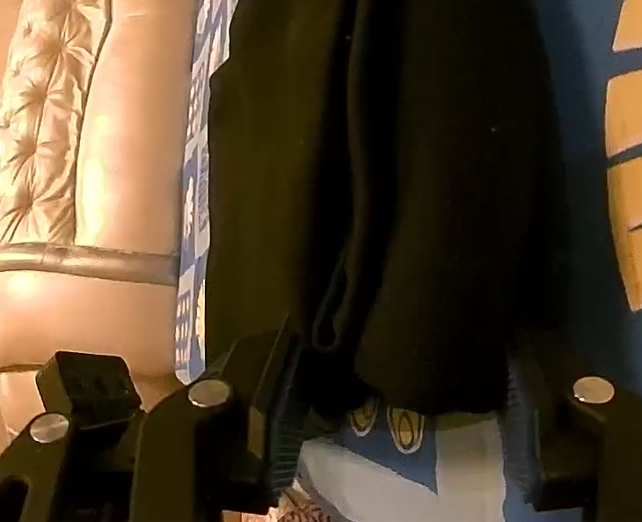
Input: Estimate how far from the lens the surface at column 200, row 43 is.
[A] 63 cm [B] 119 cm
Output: [B]
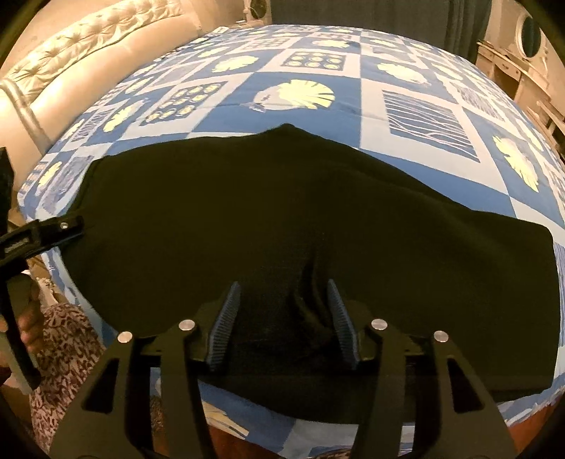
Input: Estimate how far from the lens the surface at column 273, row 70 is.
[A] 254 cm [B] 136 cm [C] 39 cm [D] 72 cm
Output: [C]
